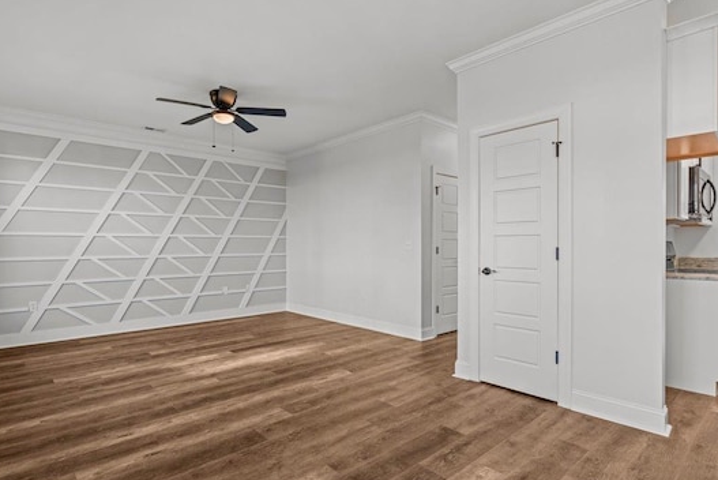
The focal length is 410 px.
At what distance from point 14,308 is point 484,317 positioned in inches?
219

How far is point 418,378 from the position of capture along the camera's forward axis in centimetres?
384

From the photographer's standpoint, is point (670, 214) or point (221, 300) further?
point (221, 300)

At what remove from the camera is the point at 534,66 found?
346 centimetres

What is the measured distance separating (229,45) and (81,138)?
336cm

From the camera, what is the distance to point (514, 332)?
140 inches

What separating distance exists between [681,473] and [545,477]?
2.49 ft

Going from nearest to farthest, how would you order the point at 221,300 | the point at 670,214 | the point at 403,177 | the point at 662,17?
the point at 662,17 → the point at 670,214 → the point at 403,177 → the point at 221,300

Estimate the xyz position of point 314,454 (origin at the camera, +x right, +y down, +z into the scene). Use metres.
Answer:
(-0.27, 1.27, 2.43)

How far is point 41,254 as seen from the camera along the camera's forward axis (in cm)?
517

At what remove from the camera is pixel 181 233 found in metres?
6.41

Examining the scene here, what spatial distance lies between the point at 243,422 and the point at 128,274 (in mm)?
4034

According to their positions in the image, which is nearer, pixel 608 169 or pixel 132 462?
pixel 132 462

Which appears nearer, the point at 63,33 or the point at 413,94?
the point at 63,33

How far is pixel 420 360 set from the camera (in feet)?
14.5

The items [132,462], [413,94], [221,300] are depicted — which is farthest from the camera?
[221,300]

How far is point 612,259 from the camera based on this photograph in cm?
303

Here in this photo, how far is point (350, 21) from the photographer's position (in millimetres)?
3190

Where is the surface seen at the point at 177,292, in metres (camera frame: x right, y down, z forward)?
(-2.87, 0.83, 6.35)

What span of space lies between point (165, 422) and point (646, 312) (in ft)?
11.1

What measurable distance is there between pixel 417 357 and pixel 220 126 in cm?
412

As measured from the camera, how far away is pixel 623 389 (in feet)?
9.71

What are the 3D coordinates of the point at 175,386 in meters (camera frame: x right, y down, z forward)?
(-1.63, 1.30, 3.55)
